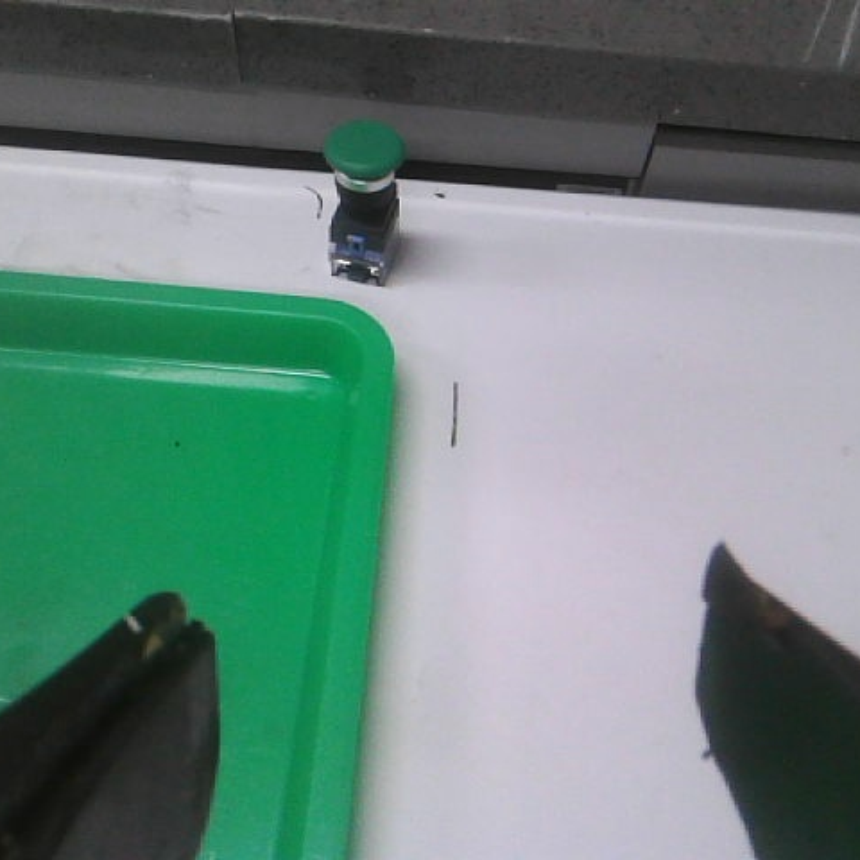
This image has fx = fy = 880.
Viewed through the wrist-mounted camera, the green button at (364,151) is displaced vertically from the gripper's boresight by 3.9 cm up.
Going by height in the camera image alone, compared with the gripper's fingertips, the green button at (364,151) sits higher.
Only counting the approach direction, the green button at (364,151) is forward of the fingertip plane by 33.1 cm.
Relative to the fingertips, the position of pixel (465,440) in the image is higher.
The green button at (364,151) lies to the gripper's left.
